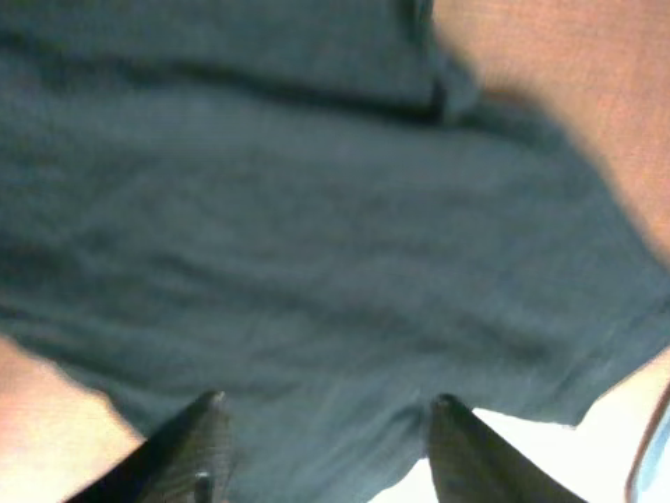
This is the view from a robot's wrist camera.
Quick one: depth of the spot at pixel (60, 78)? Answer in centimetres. The spot at pixel (60, 78) sits about 22.6 cm away.
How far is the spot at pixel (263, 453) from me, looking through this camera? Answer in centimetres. The depth is 29.1 cm.
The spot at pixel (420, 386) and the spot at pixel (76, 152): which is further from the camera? That would be the spot at pixel (420, 386).
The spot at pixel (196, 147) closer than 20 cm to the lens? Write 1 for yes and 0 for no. 0
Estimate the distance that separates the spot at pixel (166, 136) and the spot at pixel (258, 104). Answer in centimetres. approx 5.2 cm
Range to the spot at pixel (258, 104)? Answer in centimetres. 24.1 cm or so.
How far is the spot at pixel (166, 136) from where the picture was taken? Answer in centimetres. Around 23.9 cm.
